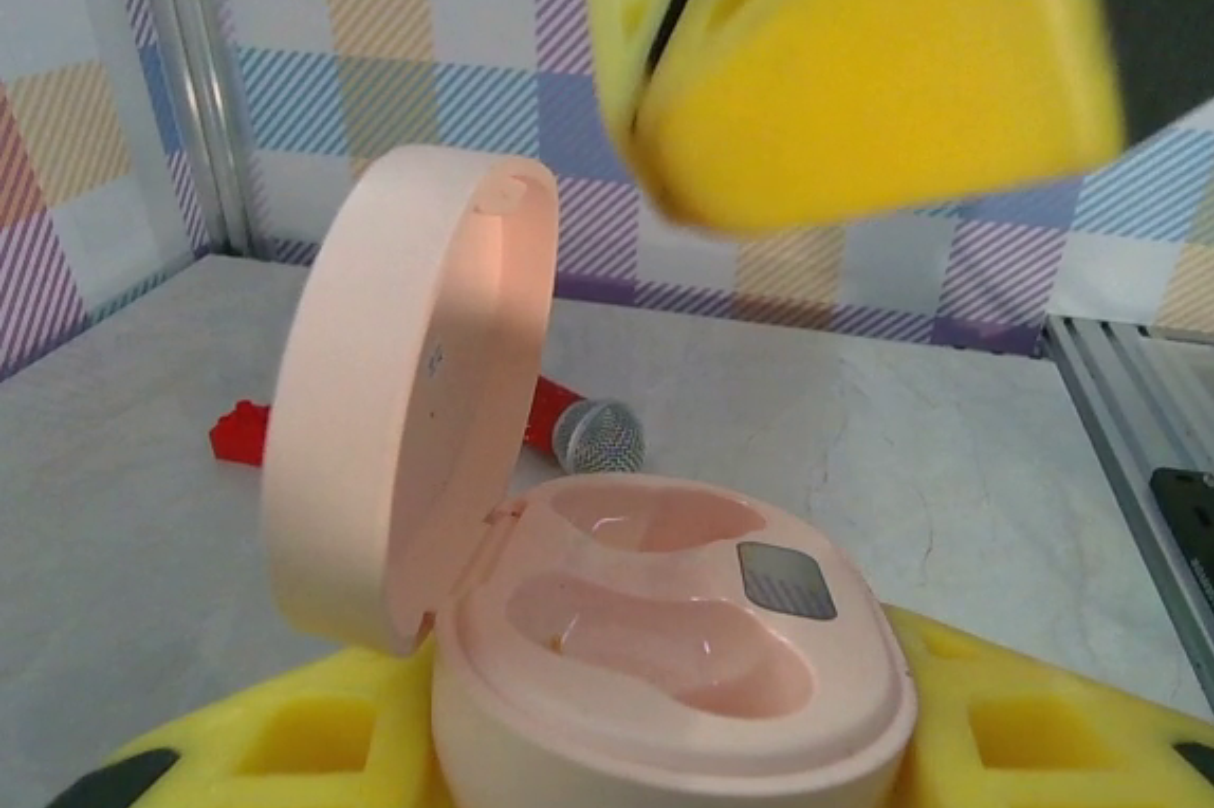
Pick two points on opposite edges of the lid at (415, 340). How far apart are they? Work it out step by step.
Real size ≈ 3.7 cm
Edge pixels: (347, 642), (458, 151)
Apparent size = √((458 - 347)² + (642 - 151)²) = 503 px
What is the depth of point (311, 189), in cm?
76.0
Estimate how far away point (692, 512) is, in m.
0.090
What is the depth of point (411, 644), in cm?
6.1
